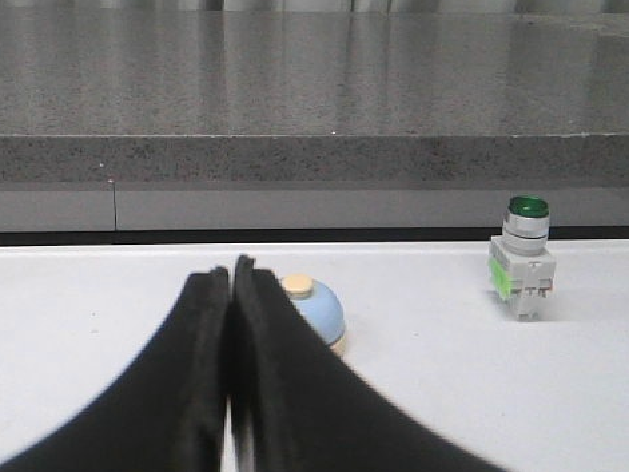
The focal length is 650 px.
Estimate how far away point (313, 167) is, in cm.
52.3
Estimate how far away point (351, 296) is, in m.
0.479
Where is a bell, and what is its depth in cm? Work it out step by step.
Position in the image: (321, 306)
Opposite edges: (293, 275), (344, 335)
Size in pixels = √((344 − 293)² + (335 − 275)²) = 79 px
True size ≈ 4.9 cm
Distance from the camera = focal length × true size / size in pixels = 650 × 4.9 / 79 = 40.3 cm
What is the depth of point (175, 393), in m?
0.077
